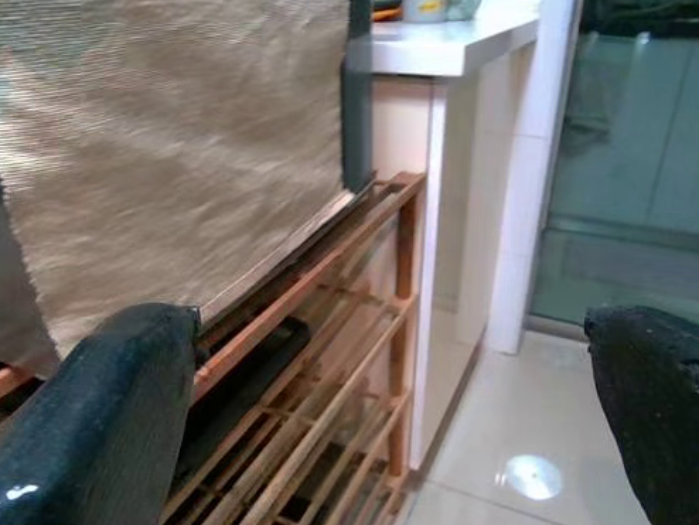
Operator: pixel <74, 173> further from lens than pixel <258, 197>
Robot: No.
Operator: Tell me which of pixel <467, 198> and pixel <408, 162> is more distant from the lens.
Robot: Pixel <467, 198>.
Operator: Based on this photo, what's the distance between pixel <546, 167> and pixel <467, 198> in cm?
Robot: Approx. 32.7 centimetres.
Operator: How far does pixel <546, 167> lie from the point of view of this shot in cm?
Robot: Approx. 111.2 centimetres.
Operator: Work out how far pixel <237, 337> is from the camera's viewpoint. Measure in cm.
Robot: Approx. 41.3 centimetres.
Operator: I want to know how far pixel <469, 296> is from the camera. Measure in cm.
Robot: Approx. 101.2 centimetres.
